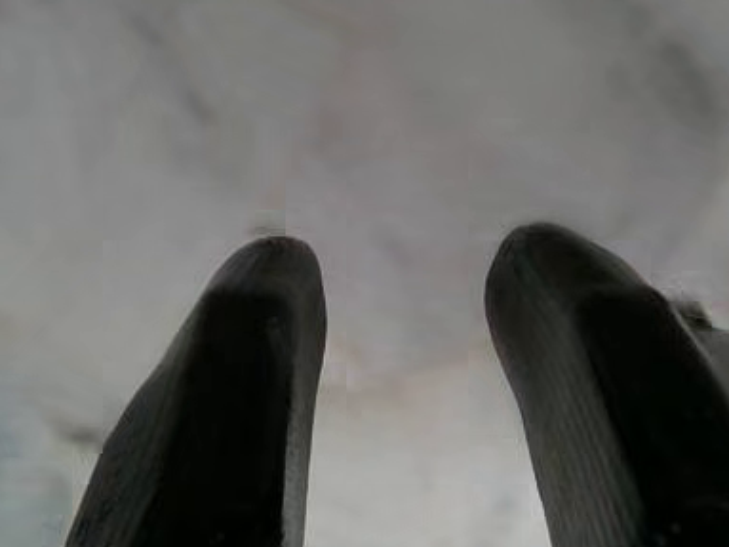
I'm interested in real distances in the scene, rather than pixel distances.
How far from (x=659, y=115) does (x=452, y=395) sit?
28.8cm

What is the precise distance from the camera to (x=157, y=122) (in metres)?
0.732

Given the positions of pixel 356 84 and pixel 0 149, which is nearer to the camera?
pixel 356 84

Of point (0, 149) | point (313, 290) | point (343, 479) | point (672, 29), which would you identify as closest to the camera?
point (313, 290)

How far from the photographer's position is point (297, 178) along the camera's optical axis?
2.200ft

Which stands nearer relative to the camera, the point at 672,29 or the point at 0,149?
the point at 672,29

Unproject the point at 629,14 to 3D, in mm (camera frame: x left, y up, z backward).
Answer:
(-217, 212, -619)

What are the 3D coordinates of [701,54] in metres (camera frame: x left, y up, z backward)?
(-0.273, 0.177, -0.616)

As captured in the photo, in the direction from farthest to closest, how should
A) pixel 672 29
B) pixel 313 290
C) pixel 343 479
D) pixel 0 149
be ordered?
pixel 0 149 → pixel 343 479 → pixel 672 29 → pixel 313 290

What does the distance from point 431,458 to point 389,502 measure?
0.178 feet

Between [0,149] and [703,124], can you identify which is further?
[0,149]

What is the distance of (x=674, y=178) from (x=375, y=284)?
260mm

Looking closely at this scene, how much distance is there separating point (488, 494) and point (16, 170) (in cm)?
56.6

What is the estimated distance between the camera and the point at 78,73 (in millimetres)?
773

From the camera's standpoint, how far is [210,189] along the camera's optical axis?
700 mm

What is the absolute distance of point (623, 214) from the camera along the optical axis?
2.082ft

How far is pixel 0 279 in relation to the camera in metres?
0.804

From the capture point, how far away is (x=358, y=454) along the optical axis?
2.246ft

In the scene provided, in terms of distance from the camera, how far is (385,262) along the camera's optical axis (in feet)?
2.170

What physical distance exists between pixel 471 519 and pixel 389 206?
273mm

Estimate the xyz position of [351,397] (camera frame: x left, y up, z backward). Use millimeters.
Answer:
(11, -106, -680)

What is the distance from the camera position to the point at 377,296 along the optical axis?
66.5 centimetres

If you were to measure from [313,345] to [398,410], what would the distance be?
0.602 m
